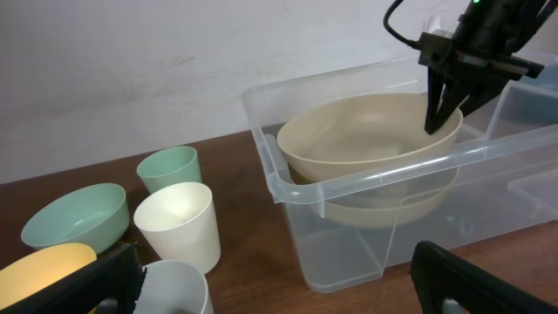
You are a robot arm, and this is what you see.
The distance from the fingertips to the container near [494, 196] is twenty-five centimetres.
To grasp the pale green bowl near [85, 218], the jaws have to slide left.
The gripper's remaining advance to be level with the pale green bowl near [85, 218] is twenty-six centimetres.
